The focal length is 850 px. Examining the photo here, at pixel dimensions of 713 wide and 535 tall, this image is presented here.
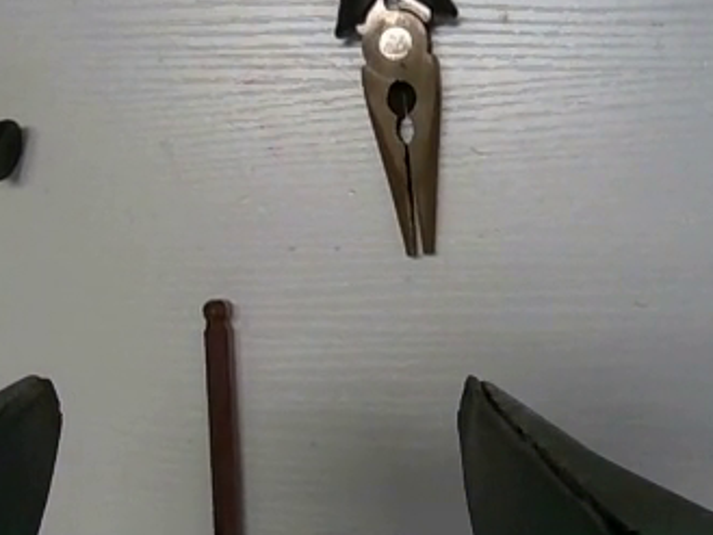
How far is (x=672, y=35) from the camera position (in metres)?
0.241

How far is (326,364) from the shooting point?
263 mm

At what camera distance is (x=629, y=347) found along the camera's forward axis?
0.817 feet

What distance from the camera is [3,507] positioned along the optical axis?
117 millimetres

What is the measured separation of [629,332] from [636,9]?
3.54 inches

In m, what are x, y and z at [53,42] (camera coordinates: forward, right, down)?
(0.269, -0.098, -0.072)

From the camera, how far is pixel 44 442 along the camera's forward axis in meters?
0.139

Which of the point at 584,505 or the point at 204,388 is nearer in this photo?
the point at 584,505

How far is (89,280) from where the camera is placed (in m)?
0.274

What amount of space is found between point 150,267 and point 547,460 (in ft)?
0.619

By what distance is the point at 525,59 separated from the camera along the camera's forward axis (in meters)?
0.248

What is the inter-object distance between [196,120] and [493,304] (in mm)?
107

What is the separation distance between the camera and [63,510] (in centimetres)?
28.2

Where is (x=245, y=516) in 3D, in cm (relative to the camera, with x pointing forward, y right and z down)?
(27.1, -3.6, 8.1)

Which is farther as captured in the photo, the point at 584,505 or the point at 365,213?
the point at 365,213

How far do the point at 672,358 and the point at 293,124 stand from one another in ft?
0.426

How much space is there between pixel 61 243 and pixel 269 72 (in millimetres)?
88

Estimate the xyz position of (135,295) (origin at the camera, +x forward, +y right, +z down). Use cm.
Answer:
(27.1, -7.2, 0.9)

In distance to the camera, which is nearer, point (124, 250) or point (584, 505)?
point (584, 505)

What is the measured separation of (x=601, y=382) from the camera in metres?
0.251
